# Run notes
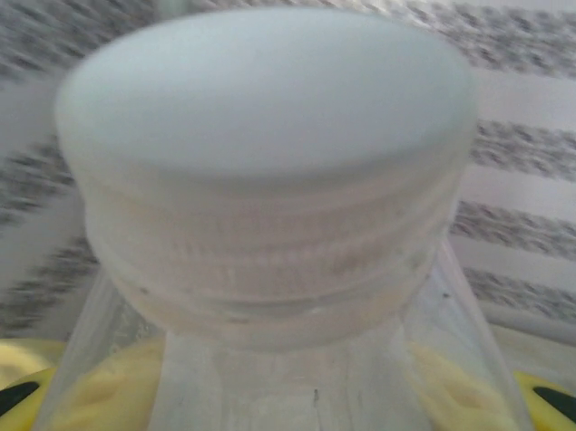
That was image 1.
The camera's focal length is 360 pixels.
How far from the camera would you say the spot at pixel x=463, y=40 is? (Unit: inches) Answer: 18.2
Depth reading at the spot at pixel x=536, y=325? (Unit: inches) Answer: 26.3
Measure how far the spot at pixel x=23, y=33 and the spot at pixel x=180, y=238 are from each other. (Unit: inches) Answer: 13.1
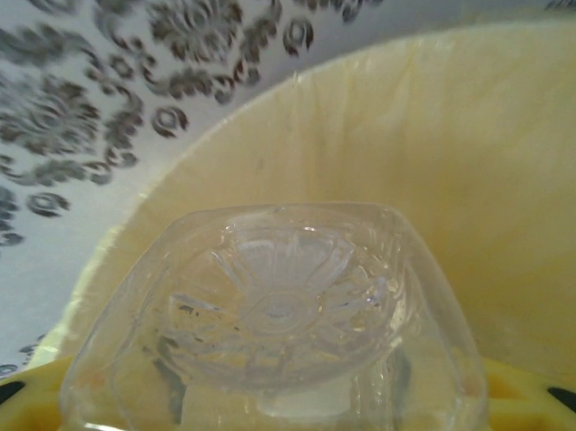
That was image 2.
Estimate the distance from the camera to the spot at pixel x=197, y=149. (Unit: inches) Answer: 5.7
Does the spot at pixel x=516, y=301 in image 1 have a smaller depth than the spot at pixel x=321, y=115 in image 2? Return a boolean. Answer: false
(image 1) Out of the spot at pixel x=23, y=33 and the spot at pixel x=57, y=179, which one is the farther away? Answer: spot at pixel x=57, y=179
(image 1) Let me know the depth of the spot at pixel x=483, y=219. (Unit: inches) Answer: 23.1
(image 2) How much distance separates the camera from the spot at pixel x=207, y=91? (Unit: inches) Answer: 5.4
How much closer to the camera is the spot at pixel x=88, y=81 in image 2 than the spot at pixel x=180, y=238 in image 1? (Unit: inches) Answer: 1.7
